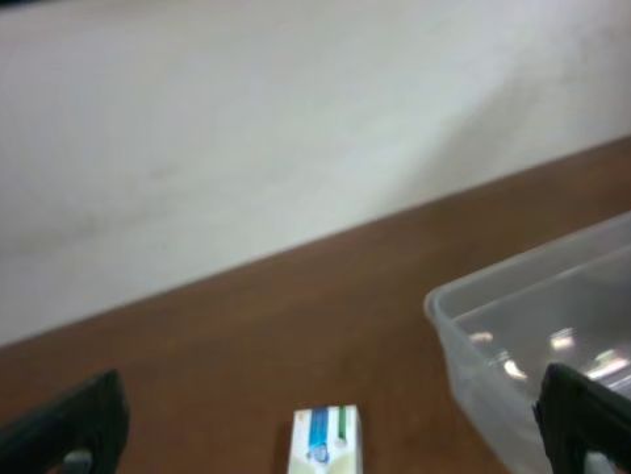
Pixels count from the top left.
1. If the camera-carrying gripper advances 13 centimetres, do the fingertips stop short of the point even with the container at pixel 555,307? Yes or no?
Yes
2. Without moving the gripper, would the container at pixel 555,307 need to be moved left to get in line with it? Yes or no?
Yes
